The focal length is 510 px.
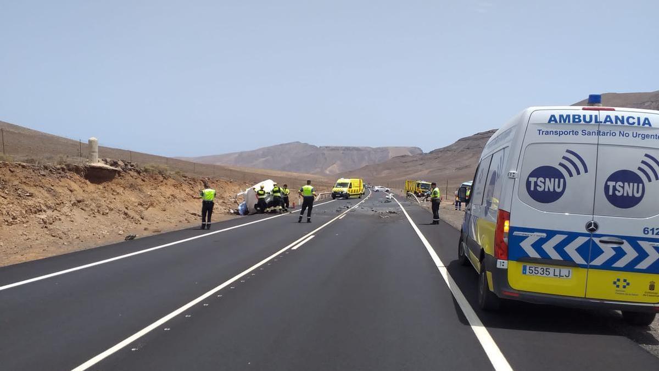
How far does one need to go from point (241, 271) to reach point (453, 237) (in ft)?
32.6

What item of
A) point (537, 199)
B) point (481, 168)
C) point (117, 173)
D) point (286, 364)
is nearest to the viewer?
point (286, 364)

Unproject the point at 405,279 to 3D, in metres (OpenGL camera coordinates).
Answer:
(1.48, -1.83, -9.92)

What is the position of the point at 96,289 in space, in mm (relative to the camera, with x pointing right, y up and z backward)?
(-4004, -1787, -8789)

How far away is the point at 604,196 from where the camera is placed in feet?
21.0

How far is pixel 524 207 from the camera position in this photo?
657 centimetres

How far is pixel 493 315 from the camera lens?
7320mm

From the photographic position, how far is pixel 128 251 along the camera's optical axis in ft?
44.8

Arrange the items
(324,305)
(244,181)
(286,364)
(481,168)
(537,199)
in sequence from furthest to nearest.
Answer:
(244,181), (481,168), (324,305), (537,199), (286,364)

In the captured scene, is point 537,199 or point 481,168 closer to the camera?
point 537,199

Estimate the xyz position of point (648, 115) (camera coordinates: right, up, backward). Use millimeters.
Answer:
(4024, 879, -6434)

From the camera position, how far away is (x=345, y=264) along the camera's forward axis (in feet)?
38.2

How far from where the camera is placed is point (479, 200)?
9.09 meters

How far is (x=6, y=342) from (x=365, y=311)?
14.8ft

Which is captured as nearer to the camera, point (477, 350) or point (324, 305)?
point (477, 350)

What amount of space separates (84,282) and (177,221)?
15.8 m

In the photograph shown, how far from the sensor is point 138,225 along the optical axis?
2206 centimetres

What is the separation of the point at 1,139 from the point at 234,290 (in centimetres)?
4436

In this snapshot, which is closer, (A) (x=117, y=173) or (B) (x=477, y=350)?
(B) (x=477, y=350)

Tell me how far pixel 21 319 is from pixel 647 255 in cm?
816

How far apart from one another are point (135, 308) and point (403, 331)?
392 cm

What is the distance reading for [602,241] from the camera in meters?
6.39

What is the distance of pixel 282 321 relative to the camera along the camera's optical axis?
683 cm
